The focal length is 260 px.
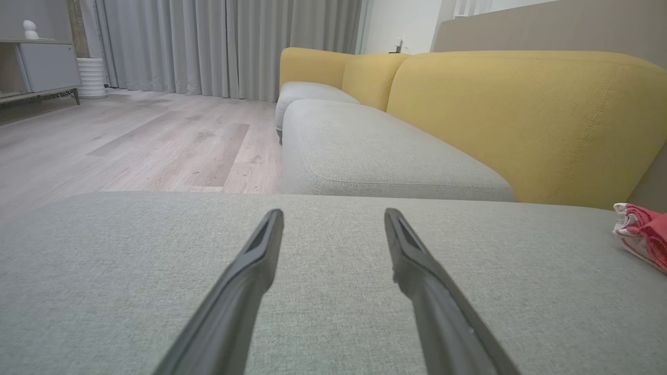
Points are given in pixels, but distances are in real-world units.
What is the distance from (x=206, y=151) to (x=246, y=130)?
1.842 ft

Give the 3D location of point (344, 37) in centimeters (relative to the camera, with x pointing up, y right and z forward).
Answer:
(202.7, 14.6, 316.4)

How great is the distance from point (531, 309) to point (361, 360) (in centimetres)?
15.4

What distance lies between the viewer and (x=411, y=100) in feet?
4.110

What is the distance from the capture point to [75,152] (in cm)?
123.2

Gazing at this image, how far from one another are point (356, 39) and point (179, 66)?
216.4 centimetres

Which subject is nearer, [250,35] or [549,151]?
[549,151]

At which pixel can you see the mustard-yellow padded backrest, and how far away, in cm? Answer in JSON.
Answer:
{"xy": [521, 114], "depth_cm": 67.6}

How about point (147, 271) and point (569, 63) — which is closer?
point (147, 271)

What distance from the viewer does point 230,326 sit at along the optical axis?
0.204 feet

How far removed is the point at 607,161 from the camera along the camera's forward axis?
551 mm

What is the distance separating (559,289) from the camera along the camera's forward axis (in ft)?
0.747

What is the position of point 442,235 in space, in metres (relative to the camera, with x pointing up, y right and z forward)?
(-0.043, 0.126, 0.293)

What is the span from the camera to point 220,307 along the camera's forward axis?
65 mm

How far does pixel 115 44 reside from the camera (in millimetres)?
2690

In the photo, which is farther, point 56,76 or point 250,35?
point 250,35

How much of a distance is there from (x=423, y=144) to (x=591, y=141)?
1.226 ft

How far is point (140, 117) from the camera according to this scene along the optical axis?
1.944m
